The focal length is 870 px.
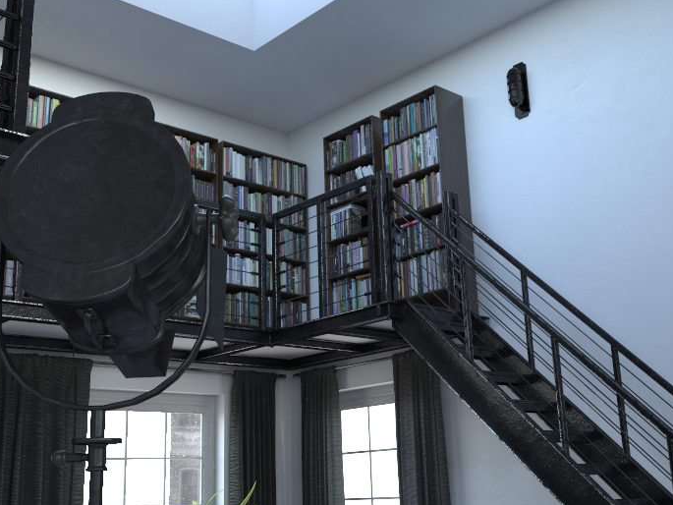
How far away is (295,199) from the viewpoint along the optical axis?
728 centimetres

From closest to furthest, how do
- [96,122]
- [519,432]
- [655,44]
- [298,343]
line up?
[96,122], [519,432], [655,44], [298,343]

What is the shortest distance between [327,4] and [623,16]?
6.15 feet

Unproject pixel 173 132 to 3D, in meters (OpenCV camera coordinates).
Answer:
(-1.24, -0.92, 6.67)

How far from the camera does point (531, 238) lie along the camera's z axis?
5571mm

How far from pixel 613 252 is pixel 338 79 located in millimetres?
2669

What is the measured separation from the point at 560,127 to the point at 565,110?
0.11 m

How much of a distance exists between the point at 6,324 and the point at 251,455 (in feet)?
7.08

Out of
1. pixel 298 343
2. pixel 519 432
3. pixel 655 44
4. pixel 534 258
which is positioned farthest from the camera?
pixel 298 343

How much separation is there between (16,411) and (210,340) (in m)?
1.28

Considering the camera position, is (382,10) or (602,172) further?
(382,10)

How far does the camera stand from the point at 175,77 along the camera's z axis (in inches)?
261

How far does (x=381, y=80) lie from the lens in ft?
22.2

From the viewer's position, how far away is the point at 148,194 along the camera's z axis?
1340 millimetres

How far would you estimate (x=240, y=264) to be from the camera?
6.75m

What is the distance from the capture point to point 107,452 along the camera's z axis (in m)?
6.14

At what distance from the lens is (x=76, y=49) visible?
20.3 ft

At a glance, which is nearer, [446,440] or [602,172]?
[602,172]

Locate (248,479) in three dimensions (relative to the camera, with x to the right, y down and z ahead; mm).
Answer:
(-657, 1692, 6518)

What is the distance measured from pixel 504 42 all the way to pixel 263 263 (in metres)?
2.27

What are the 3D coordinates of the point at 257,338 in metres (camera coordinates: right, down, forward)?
(-0.53, 0.58, 5.88)

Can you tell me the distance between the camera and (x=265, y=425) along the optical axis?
679 cm

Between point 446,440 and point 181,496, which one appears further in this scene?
point 181,496
